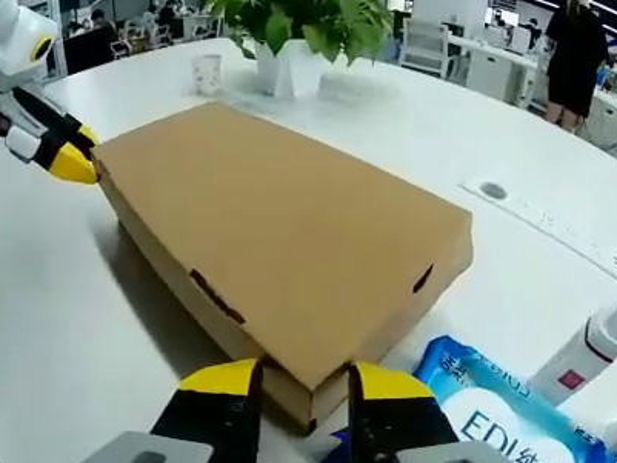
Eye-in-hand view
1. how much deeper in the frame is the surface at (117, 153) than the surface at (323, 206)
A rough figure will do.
Roughly 2 inches.
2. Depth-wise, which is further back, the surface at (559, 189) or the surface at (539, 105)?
The surface at (539, 105).
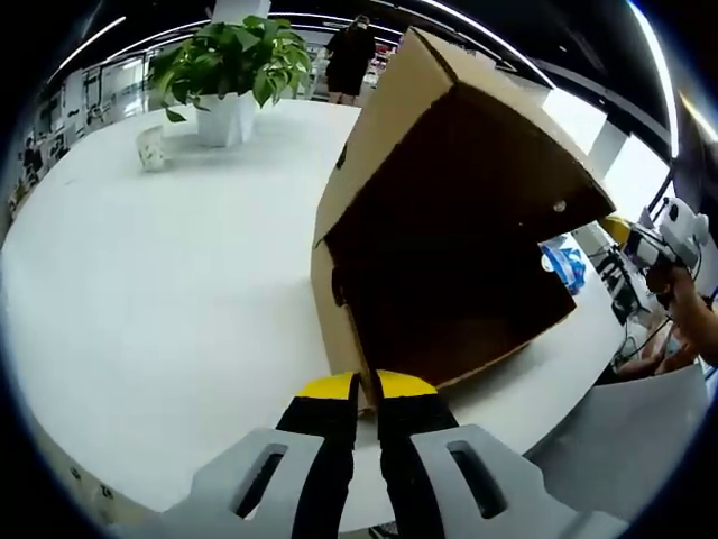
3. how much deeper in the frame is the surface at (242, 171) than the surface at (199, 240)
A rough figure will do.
Roughly 5 inches.
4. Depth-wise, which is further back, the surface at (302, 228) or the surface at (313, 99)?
The surface at (313, 99).
